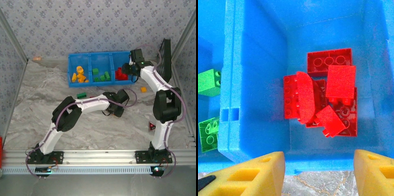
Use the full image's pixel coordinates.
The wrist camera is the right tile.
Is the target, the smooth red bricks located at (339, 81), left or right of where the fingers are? right
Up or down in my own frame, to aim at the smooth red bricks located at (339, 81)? up
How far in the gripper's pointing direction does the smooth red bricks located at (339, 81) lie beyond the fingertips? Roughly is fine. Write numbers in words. ten centimetres
